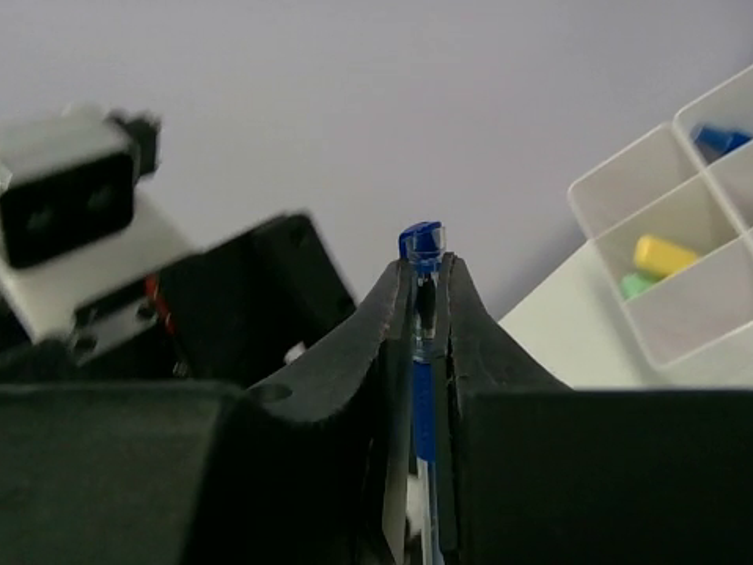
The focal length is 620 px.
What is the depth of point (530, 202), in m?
0.659
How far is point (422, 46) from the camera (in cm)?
57.5
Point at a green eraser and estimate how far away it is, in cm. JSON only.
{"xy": [634, 284], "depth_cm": 44.2}
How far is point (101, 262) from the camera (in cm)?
19.8
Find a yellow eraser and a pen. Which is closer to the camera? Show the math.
Yellow eraser: at (662, 258), depth: about 42.1 cm
Pen: at (422, 243), depth: about 14.6 cm
Compare the depths: 14.6 < 42.1
Answer: pen
